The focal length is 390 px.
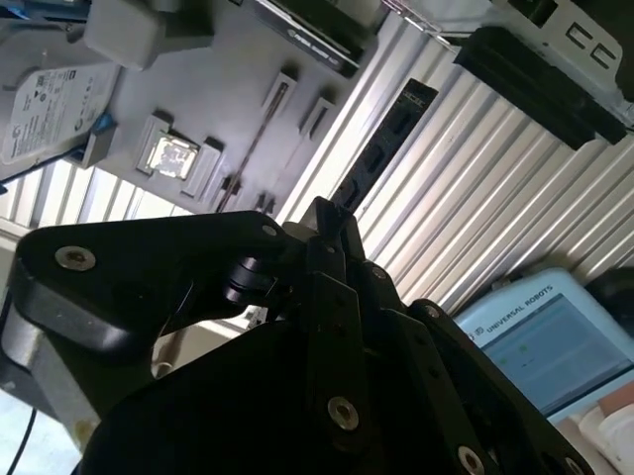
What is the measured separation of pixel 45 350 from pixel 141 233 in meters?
0.029

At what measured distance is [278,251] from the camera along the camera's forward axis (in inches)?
4.20

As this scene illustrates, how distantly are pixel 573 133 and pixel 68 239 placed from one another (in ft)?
0.790

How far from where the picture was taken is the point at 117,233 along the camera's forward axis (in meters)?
0.083

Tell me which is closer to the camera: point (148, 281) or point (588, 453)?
point (148, 281)

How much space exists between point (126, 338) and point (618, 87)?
214 millimetres

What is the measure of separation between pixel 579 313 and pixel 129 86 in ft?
1.591

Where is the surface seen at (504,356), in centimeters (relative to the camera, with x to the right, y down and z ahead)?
(21.3, 13.6, 43.9)

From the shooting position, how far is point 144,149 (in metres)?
0.335

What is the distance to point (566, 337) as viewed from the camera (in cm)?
42.6

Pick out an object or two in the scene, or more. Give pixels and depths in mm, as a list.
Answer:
- processor (170, 157): 340 mm
- ram (381, 148): 139 mm

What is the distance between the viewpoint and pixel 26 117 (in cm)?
22.6

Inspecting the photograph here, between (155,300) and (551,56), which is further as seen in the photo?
(551,56)

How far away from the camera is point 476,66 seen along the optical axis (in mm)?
197

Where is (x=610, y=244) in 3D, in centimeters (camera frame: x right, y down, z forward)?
(31.0, 0.9, 40.9)

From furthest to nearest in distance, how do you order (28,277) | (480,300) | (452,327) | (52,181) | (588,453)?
(588,453) > (480,300) > (52,181) > (452,327) > (28,277)

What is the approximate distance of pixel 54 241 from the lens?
7.3cm

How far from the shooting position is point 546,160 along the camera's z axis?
36.3 centimetres
